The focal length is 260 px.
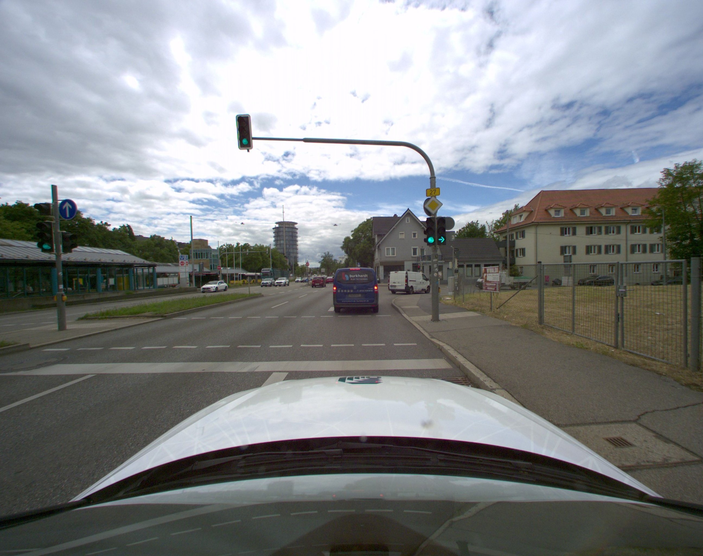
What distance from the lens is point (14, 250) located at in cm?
1766

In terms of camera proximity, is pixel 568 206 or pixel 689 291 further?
pixel 568 206

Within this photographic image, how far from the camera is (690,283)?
3.52 meters

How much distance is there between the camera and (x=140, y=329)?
7.98 metres

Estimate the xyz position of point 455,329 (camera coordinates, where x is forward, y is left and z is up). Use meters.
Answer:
(7.05, -2.66, -1.39)

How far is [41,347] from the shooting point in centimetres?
594

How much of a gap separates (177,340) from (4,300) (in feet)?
60.5

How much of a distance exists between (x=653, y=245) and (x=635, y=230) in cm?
351

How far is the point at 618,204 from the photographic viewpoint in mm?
39787

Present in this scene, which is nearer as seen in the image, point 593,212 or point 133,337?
point 133,337

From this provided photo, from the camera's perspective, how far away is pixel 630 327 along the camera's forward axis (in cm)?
607

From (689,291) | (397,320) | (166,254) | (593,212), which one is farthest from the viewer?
(166,254)

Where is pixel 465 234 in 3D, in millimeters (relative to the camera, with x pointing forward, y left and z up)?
(50551, -20878, 7893)

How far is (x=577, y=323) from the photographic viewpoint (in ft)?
22.2

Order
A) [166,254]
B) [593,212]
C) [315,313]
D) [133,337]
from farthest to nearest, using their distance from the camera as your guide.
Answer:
[166,254] > [593,212] > [315,313] > [133,337]

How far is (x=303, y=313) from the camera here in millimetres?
11167

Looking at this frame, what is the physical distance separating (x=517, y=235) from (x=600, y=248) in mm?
11060

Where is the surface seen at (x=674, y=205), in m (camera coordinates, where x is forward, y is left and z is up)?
(24.23, -29.30, 6.48)

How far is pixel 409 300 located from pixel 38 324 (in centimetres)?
1556

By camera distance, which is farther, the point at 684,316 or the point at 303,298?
the point at 303,298

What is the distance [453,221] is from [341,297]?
188 inches

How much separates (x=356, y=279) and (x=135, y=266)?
3057cm

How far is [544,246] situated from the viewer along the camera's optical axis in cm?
3947
